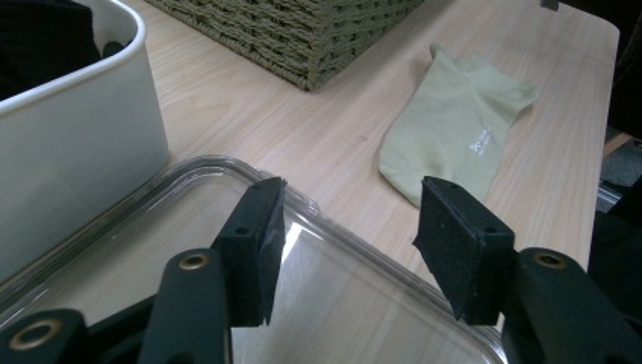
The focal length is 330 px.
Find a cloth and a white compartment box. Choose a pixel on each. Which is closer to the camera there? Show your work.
Cloth: at (444, 140), depth ~ 22.9 cm
White compartment box: at (84, 140), depth ~ 12.5 cm
Compare the depths: 12.5 < 22.9
Answer: white compartment box
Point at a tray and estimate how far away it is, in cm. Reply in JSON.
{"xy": [359, 314], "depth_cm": 15.0}
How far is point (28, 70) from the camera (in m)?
0.11
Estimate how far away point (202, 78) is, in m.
0.23
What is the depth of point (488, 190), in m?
0.21
